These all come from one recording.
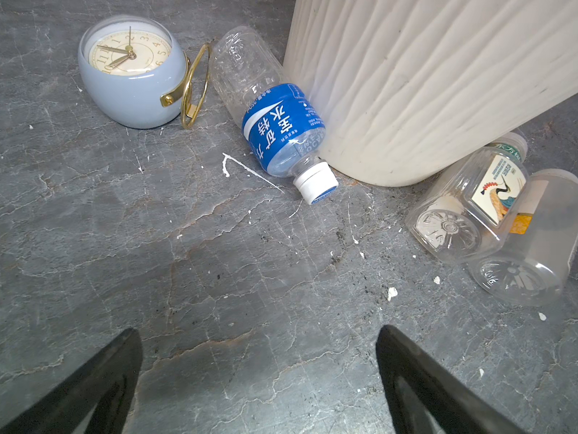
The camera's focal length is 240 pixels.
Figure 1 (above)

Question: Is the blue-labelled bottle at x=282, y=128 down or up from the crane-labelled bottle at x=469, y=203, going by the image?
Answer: Up

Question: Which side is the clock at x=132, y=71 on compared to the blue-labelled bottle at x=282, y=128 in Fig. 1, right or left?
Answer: Left

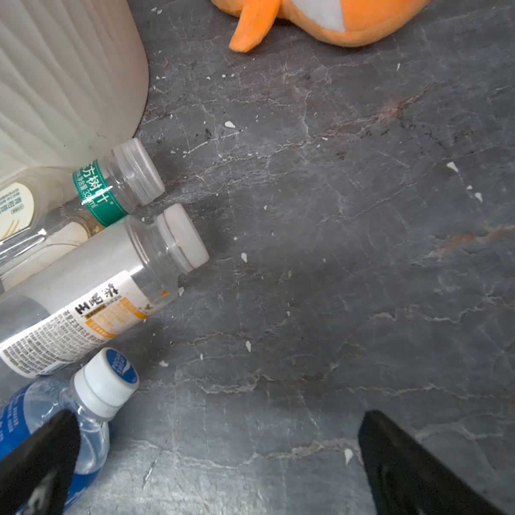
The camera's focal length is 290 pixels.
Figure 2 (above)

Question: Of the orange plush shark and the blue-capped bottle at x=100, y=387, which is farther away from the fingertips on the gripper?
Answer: The orange plush shark

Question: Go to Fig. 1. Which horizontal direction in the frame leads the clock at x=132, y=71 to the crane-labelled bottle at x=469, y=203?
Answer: Right

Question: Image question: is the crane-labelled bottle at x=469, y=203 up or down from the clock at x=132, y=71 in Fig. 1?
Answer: Down

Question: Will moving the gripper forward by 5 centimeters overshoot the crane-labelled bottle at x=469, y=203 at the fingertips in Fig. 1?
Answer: No

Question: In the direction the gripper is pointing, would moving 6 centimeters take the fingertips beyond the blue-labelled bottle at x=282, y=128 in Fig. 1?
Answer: No

